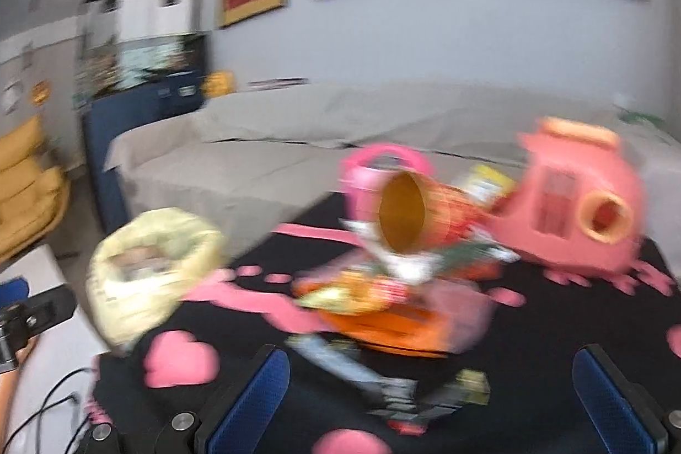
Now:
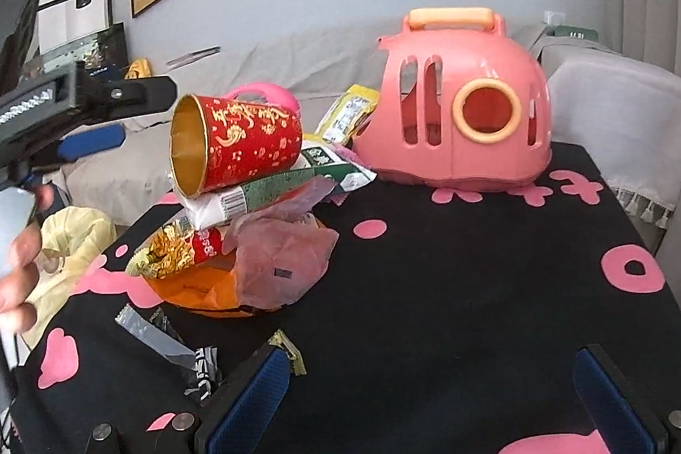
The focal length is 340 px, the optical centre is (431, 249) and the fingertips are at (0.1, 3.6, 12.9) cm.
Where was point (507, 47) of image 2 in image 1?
[620, 165]
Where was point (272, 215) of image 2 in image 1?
[446, 278]
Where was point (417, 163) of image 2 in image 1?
[542, 248]
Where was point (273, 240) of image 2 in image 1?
[456, 300]
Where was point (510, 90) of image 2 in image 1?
[622, 203]
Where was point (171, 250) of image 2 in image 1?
[368, 294]
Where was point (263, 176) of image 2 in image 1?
[451, 247]
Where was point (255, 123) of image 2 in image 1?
[453, 206]
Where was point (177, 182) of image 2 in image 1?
[373, 236]
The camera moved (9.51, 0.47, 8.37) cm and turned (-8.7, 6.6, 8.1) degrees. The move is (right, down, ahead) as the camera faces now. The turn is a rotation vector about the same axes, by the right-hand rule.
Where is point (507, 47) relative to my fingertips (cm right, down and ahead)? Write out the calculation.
In image 1: (620, 165)
Lens distortion: too large to triangulate
Depth by eye ≈ 26.4 cm
Right of the camera ≈ 7.0 cm
Down from the camera ≈ -18.4 cm
Offset = (right, down, depth) - fingertips = (7.0, -18.4, 26.4) - (0.1, 3.6, 12.9) = (6.9, -22.0, 13.5) cm
Between the fingers? no
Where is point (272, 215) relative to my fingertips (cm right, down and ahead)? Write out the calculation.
In image 1: (446, 278)
Lens distortion: too large to triangulate
Depth by eye ≈ 21.8 cm
Right of the camera ≈ -11.0 cm
Down from the camera ≈ -2.3 cm
Offset = (right, down, depth) - fingertips = (-11.0, -2.3, 21.8) - (0.1, 3.6, 12.9) = (-11.1, -5.9, 8.9) cm
Between the fingers? no
